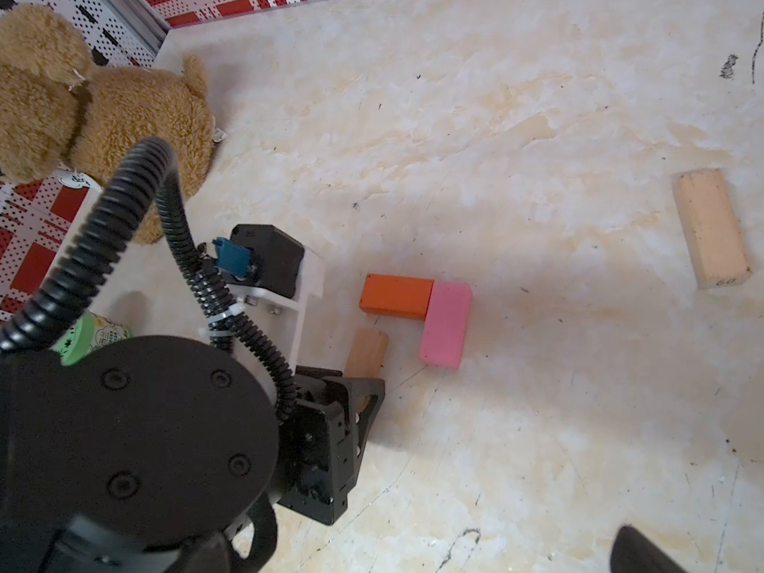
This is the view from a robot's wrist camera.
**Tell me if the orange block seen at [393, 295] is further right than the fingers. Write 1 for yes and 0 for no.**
0

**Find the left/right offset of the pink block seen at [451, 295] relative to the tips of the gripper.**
29 mm right, more or less.

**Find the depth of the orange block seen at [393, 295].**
Roughly 315 mm from the viewpoint.

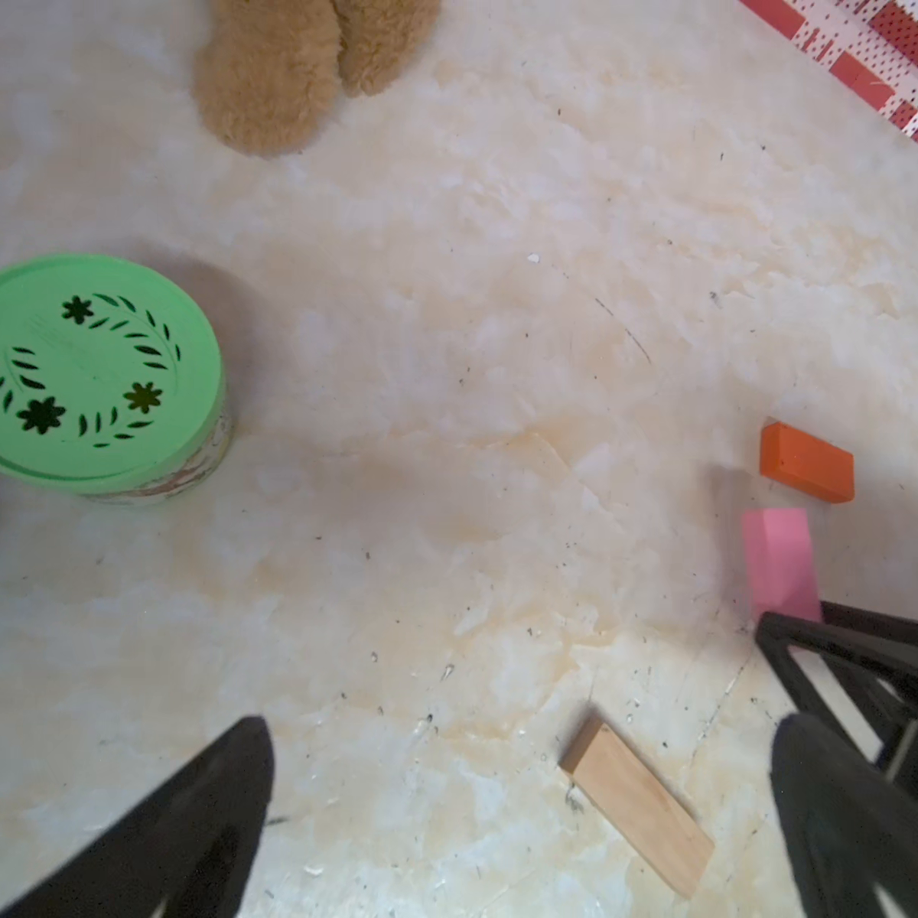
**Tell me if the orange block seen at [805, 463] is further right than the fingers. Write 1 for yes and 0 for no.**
1

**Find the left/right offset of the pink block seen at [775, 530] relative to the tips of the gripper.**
117 mm right, more or less.

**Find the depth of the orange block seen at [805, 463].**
Roughly 304 mm from the viewpoint.

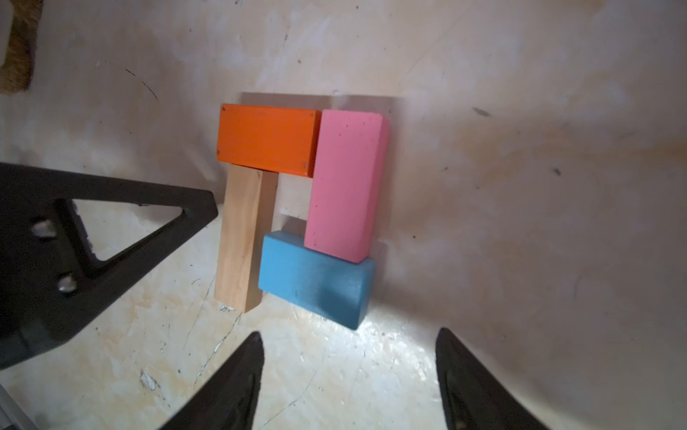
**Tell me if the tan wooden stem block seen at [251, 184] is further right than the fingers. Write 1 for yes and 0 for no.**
0

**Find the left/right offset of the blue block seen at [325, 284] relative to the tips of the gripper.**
10 mm left, more or less.

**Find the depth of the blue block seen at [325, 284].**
Roughly 113 mm from the viewpoint.

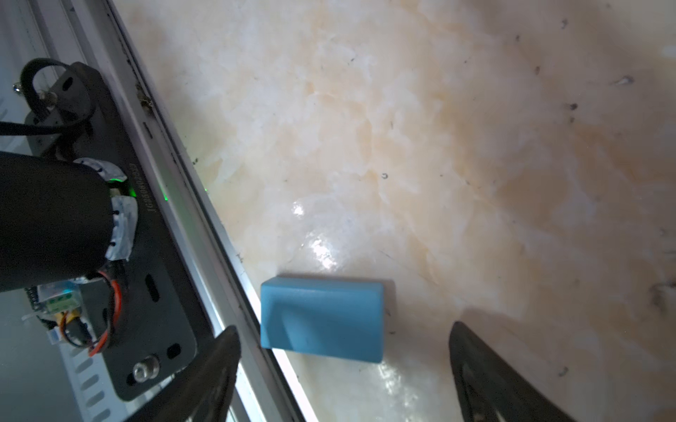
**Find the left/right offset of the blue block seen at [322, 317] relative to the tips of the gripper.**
8 mm left, more or less.

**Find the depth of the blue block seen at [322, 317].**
Roughly 105 mm from the viewpoint.

